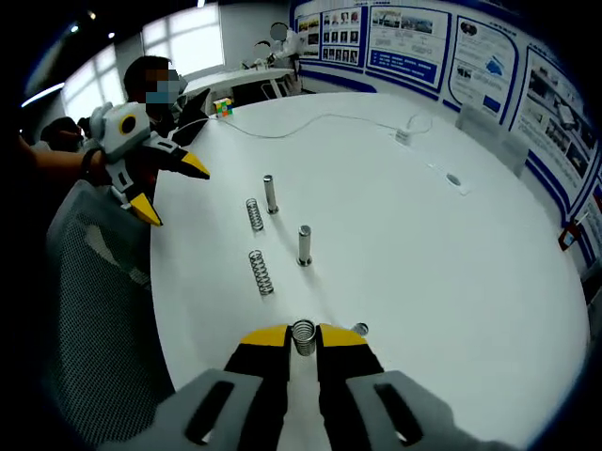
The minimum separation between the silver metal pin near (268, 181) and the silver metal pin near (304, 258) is 0.081 meters.
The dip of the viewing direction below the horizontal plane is 51 degrees.
